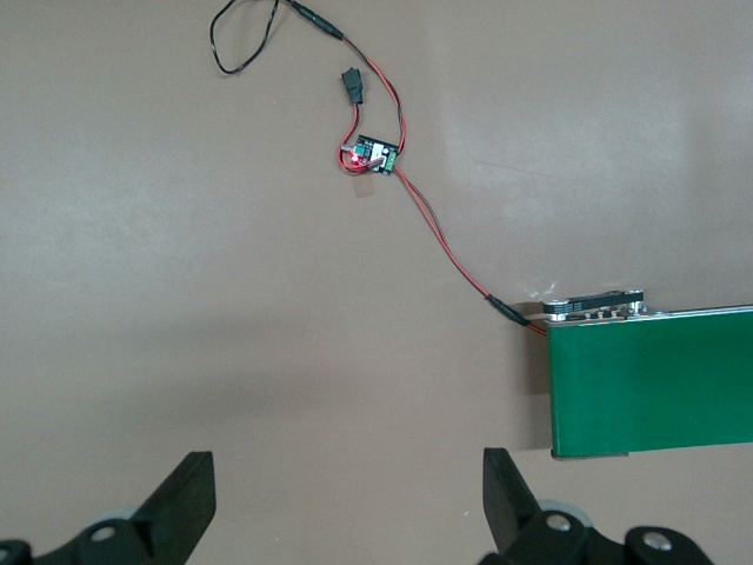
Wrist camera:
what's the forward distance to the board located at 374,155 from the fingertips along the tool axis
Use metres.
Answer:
about 0.383 metres
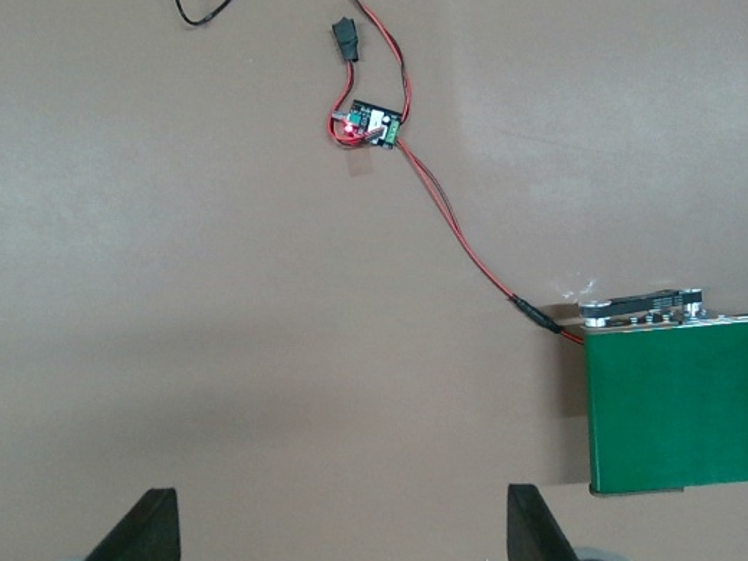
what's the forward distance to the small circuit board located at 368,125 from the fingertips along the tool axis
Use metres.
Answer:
about 0.383 metres
